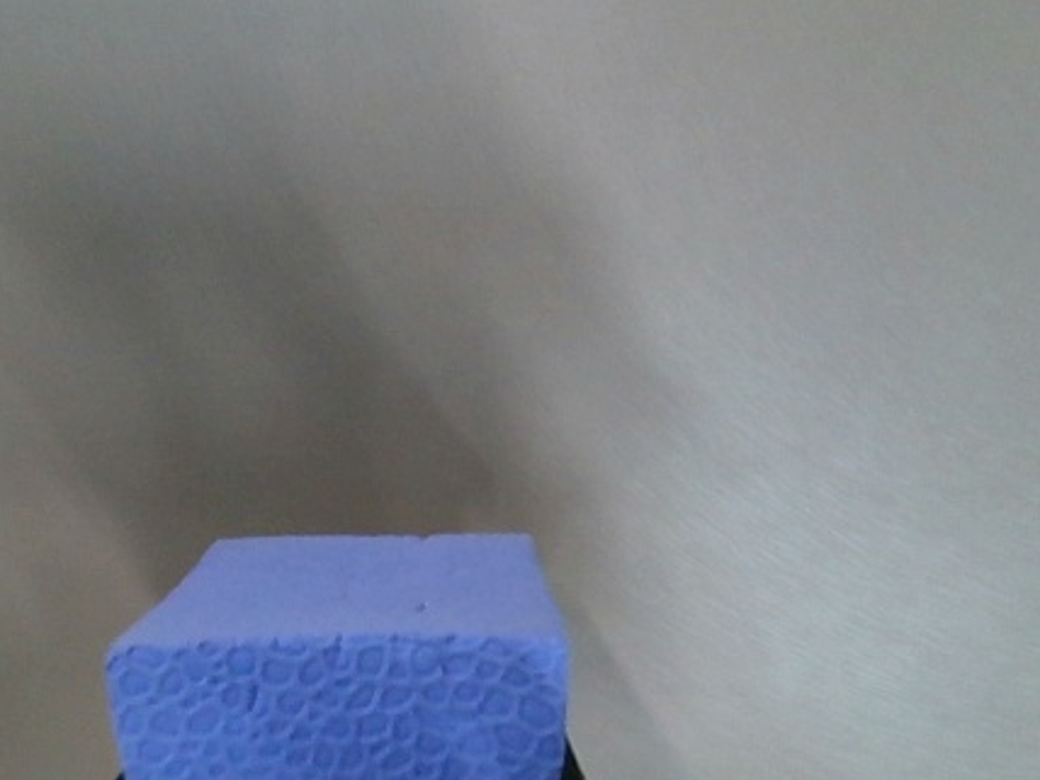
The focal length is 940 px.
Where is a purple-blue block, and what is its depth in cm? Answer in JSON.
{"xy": [341, 705], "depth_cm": 11.5}
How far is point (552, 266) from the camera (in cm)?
20.3
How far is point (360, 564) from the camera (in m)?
0.148
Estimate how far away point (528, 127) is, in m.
0.201
